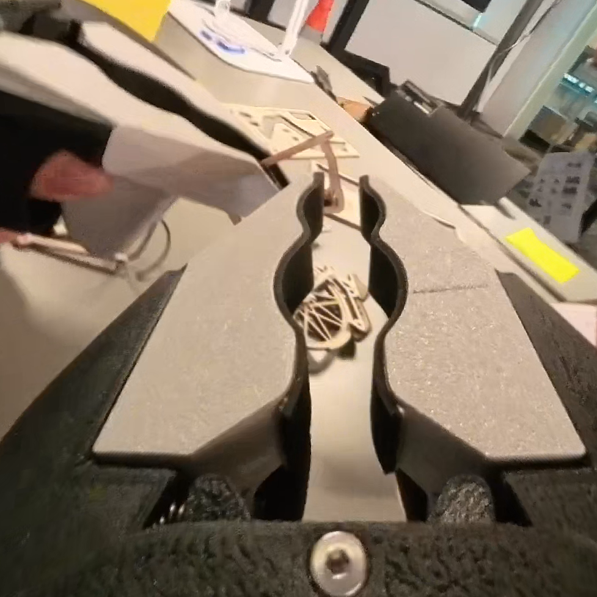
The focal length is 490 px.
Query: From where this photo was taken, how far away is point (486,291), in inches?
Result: The camera is 3.5 in from point (486,291).
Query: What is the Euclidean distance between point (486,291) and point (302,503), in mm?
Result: roughly 145 mm
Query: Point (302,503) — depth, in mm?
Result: That's 207 mm.
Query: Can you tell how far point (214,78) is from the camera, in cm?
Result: About 50.6 cm from the camera.
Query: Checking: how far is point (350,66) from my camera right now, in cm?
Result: It's roughly 201.0 cm from the lens.
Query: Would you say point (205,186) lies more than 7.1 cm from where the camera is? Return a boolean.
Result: true
